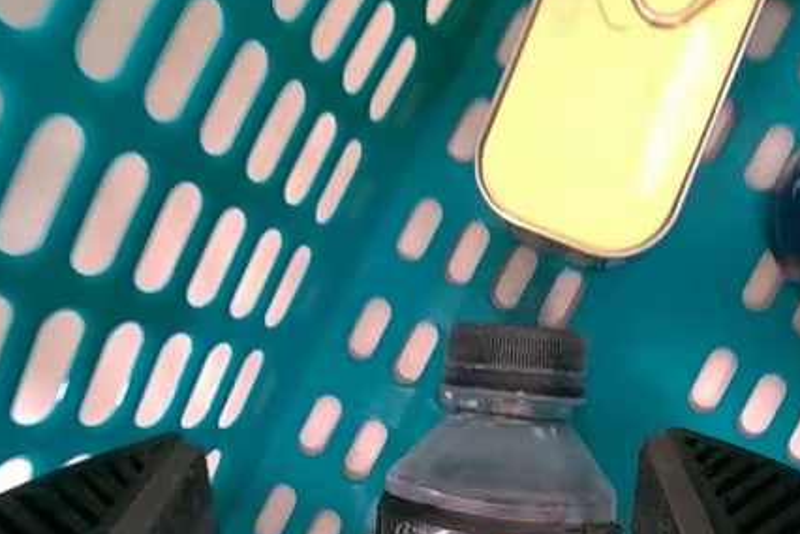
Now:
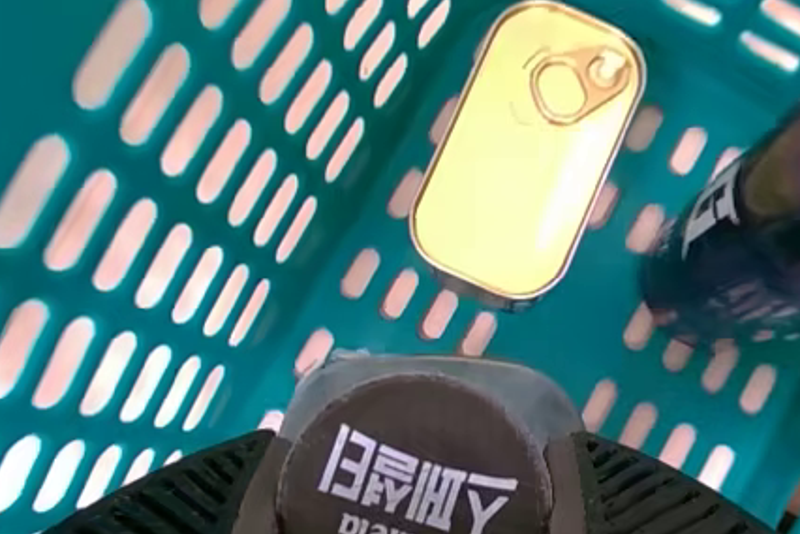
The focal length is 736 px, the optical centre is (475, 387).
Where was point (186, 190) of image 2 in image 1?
[186, 140]
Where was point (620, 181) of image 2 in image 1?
[737, 99]
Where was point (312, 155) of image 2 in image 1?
[351, 86]
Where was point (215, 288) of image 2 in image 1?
[239, 261]
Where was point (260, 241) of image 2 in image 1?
[293, 199]
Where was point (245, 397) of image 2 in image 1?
[292, 385]
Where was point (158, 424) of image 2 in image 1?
[186, 424]
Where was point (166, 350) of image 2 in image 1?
[184, 340]
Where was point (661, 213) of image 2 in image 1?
[791, 137]
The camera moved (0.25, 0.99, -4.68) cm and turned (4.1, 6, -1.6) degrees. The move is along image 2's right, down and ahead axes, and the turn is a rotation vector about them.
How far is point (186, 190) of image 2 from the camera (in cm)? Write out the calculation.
In image 1: (186, 140)
Lens distortion: small
With the camera's turn undone = (186, 140) rotated by (-4.1, -6, 1.6) degrees = (107, 178)
Parallax in x = 107 − 186 = -79 px
Pixels from centre = 107 − 475 = -368 px
Depth = (focal length × move right − pixels from centre × move ahead) ÷ parallax = (736 × 0.25 − (-368) × (-4.68)) ÷ (-79) = (184 − 1722.24) ÷ (-79) = -1538.24 ÷ (-79) = 19.5 cm
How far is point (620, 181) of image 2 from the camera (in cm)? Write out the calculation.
In image 1: (737, 99)
Lens distortion: small
With the camera's turn undone = (737, 99) rotated by (-4.1, -6, 1.6) degrees = (655, 172)
Parallax in x = 655 − 620 = 35 px
Pixels from centre = 655 − 475 = 180 px
Depth = (focal length × move right − pixels from centre × move ahead) ÷ parallax = (736 × 0.25 − 180 × (-4.68)) ÷ 35 = (184 − (-842.4)) ÷ 35 = 1026.4 ÷ 35 = 29.3 cm
